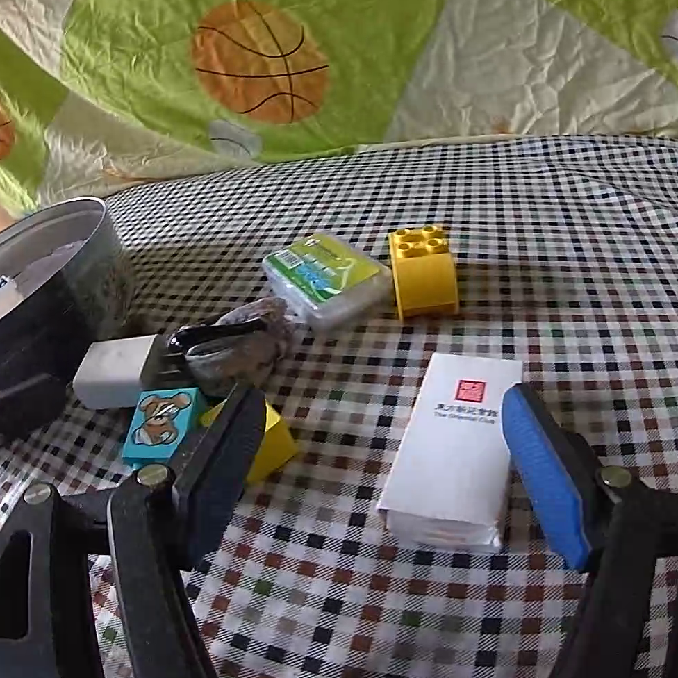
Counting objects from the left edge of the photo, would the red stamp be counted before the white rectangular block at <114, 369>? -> no
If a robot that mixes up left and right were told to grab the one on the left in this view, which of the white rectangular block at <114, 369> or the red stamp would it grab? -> the red stamp
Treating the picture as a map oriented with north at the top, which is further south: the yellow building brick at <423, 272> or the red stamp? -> the red stamp
